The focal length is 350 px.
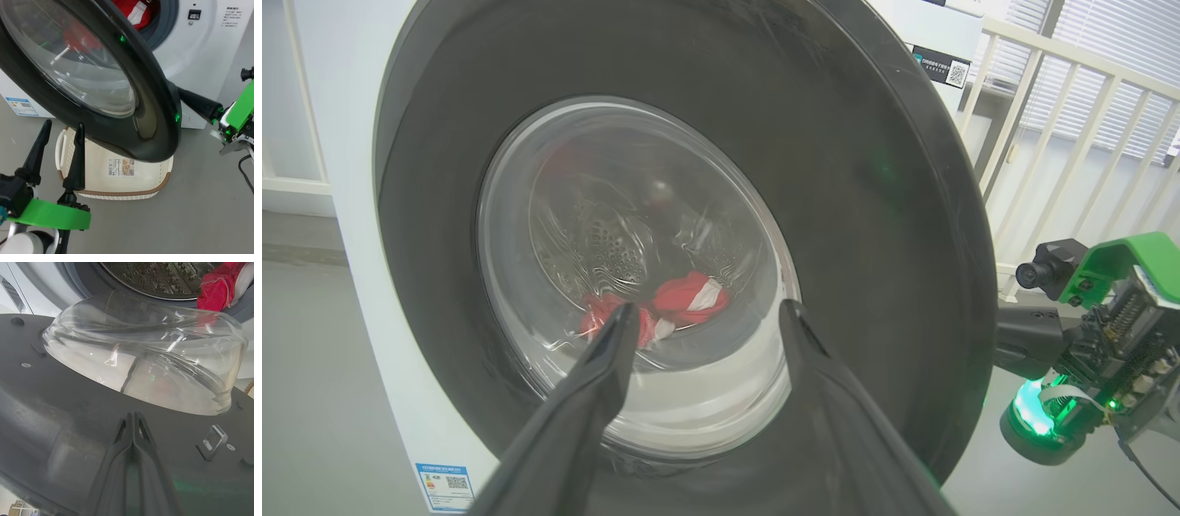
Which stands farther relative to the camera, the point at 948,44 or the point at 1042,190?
the point at 1042,190

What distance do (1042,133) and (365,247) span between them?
5.689 feet

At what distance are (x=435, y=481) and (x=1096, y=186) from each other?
6.666 ft

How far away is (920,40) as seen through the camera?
31.3cm

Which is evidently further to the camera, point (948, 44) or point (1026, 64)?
point (1026, 64)

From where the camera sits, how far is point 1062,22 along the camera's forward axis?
3.441ft

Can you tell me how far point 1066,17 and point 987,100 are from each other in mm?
346

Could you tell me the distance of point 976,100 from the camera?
1.15m

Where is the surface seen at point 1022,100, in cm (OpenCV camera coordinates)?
(100.4, -49.2, 110.1)

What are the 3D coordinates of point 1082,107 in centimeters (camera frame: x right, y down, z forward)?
(123.6, -47.7, 110.1)

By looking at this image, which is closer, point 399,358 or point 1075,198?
point 399,358

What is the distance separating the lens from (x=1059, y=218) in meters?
1.27

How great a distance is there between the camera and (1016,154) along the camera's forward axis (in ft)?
3.92

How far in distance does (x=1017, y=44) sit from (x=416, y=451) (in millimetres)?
1728

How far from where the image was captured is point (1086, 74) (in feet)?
3.44

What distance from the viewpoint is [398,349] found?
1.178ft

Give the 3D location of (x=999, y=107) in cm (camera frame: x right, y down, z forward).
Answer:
(96.0, -48.1, 114.7)

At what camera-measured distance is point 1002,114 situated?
45.47 inches

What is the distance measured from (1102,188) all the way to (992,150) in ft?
1.59

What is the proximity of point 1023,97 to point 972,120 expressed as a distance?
15.6cm

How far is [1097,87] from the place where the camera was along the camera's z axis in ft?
3.50
